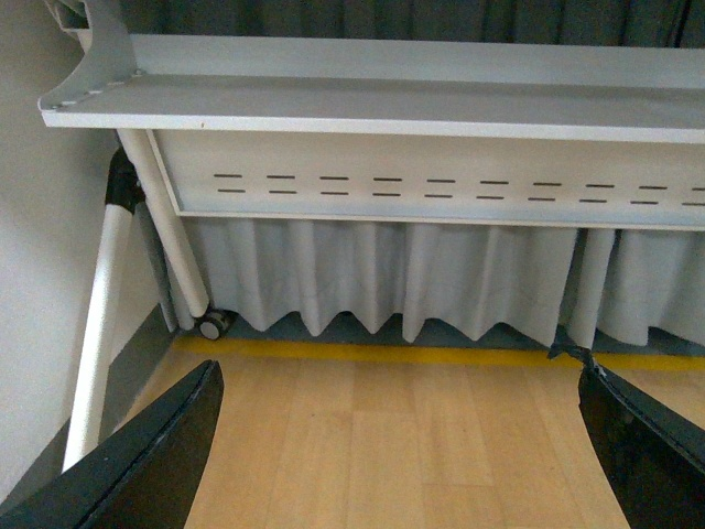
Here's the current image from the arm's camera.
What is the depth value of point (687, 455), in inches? 2.8 inches
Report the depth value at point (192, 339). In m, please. 0.918 meters
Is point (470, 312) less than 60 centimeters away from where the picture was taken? no
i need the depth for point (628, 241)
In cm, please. 79.9 centimeters
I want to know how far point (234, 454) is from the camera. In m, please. 0.716 meters
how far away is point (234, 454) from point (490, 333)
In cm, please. 57.5 centimeters
